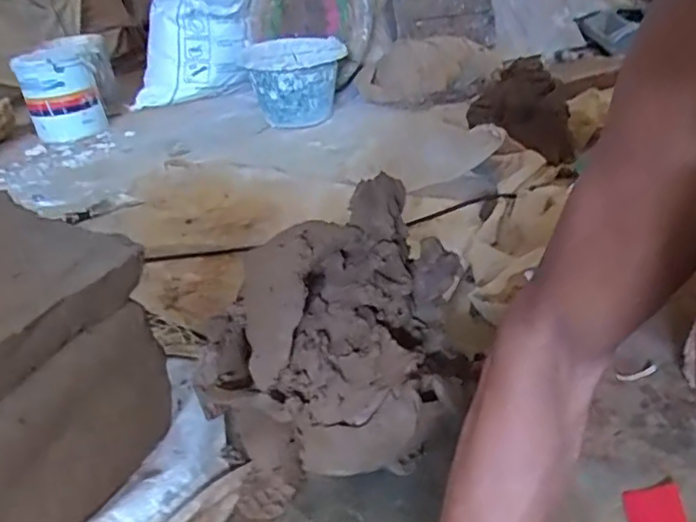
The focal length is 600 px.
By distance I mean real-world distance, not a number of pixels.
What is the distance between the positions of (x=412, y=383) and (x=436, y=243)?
0.138 metres

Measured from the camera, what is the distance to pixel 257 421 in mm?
581

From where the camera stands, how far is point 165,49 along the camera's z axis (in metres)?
1.563

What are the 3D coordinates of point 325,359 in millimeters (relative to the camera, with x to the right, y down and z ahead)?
(-20, 88, 535)

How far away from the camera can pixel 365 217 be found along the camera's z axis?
0.567m

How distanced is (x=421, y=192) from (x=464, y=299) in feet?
1.004

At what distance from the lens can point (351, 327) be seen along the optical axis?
55.8cm

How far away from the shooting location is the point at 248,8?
153.6cm

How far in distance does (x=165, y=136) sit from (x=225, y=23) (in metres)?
0.367

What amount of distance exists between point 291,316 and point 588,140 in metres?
0.817

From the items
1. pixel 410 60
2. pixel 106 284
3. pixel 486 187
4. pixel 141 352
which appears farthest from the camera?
pixel 410 60

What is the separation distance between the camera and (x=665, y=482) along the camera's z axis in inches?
21.26

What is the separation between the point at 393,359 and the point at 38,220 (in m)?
0.371

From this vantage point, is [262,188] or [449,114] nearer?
[262,188]

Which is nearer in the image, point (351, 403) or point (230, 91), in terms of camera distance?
point (351, 403)

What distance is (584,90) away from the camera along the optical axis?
4.395 ft

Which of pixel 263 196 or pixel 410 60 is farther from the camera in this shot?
pixel 410 60

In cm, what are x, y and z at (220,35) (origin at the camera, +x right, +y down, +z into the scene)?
(-33.3, -58.7, 156.0)

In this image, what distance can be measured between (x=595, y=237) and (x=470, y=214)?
62.3cm

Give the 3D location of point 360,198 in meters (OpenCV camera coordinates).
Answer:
(0.012, -0.059, 0.573)

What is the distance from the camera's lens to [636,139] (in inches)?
10.94

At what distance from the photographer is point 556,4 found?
1.765m

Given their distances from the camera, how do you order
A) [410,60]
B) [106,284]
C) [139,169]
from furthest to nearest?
[410,60] > [139,169] > [106,284]
